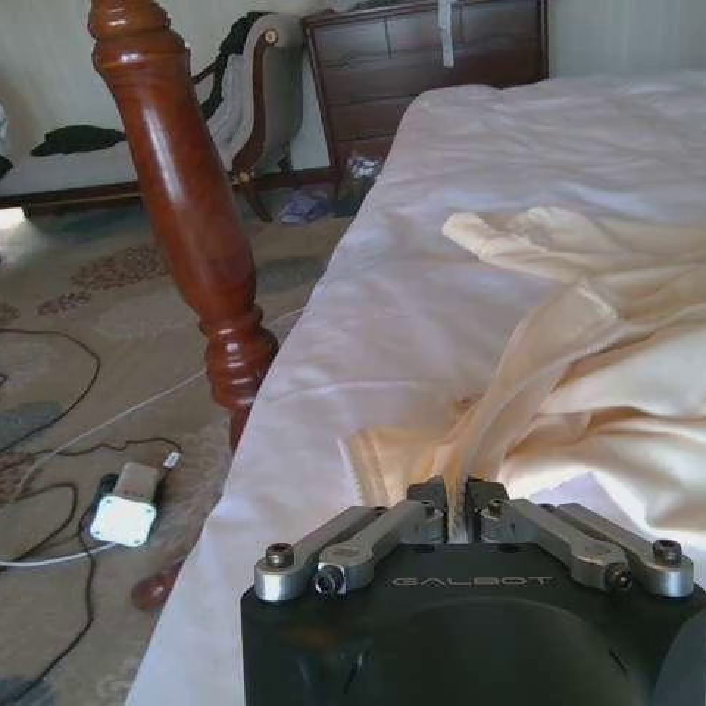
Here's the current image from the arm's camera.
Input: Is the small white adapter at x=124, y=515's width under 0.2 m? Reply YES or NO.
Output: YES
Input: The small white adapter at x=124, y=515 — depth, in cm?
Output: ~109.8 cm
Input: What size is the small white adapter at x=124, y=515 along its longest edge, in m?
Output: ~0.167 m
